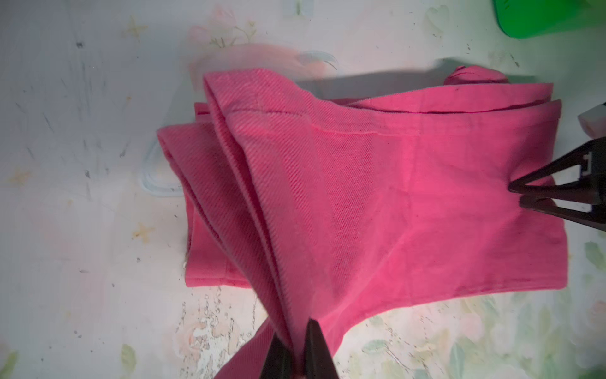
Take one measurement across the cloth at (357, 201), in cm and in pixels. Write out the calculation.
Real size ≈ 45.1 cm
Edge pixels: (188, 234), (540, 167)
Size in pixels = sqrt((540 - 188)^2 + (234 - 167)^2) = 358 px
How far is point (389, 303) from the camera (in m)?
0.270
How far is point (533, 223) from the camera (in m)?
0.280
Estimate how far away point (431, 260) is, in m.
0.273
